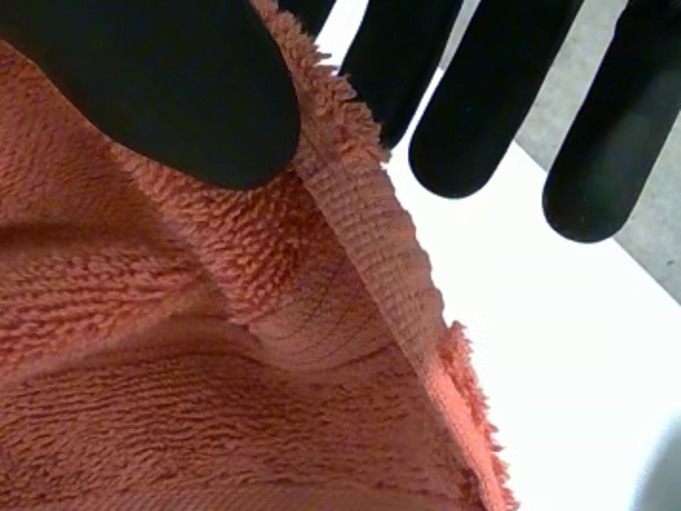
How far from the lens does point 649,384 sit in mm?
434

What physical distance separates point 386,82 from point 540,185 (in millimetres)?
466

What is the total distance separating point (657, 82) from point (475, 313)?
0.246 metres

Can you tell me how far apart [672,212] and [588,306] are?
176 mm

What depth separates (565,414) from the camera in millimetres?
344

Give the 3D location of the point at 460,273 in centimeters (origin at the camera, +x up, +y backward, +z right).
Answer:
(-0.9, -37.4, 6.0)

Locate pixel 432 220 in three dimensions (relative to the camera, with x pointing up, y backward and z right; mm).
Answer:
(19, -399, 49)

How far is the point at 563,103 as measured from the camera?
594mm

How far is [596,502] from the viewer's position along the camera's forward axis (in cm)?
30.9

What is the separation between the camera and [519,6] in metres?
0.125

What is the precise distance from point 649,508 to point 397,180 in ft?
0.656

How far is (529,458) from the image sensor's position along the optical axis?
0.991 ft

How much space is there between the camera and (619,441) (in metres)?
0.358

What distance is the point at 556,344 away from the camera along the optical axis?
388 millimetres

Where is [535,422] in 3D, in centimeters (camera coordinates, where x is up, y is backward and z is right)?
(-7.1, -32.2, 8.3)

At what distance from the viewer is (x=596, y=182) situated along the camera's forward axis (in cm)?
11.8

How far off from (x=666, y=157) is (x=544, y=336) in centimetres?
26.3
